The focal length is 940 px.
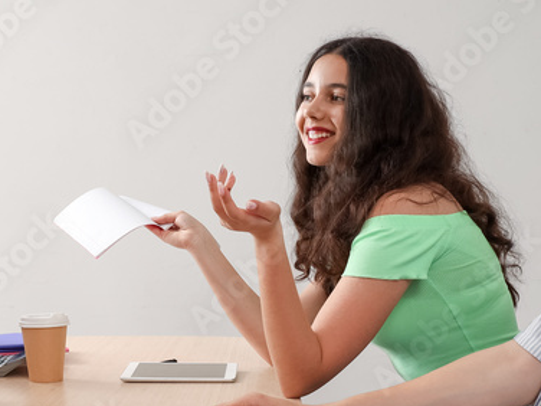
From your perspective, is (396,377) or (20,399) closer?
(20,399)

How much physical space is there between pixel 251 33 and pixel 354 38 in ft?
5.06

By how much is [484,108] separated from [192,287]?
130cm

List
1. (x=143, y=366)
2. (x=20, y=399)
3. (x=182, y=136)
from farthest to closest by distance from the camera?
(x=182, y=136) → (x=143, y=366) → (x=20, y=399)

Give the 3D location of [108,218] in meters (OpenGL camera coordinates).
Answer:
(-0.31, -0.03, -1.77)

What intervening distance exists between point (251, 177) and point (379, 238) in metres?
1.96

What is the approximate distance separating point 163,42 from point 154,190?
58cm

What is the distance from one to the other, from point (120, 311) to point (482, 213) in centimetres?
202

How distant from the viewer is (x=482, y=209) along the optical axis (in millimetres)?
2064

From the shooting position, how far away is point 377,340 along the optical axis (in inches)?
78.6

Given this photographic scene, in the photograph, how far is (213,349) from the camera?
2250 mm

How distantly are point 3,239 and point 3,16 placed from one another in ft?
2.94

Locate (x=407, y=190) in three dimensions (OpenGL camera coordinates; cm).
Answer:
(27, 2, -196)

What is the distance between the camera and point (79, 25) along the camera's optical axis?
146 inches

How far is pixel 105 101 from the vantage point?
147 inches

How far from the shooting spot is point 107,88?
372 centimetres

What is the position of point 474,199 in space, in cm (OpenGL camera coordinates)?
(42, 0, -206)

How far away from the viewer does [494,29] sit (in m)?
3.79

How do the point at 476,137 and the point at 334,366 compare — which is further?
the point at 476,137

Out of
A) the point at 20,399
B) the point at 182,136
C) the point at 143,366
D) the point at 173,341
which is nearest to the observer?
the point at 20,399

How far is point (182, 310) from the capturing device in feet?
12.3

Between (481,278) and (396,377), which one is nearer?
(481,278)

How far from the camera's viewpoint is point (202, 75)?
3.74 metres
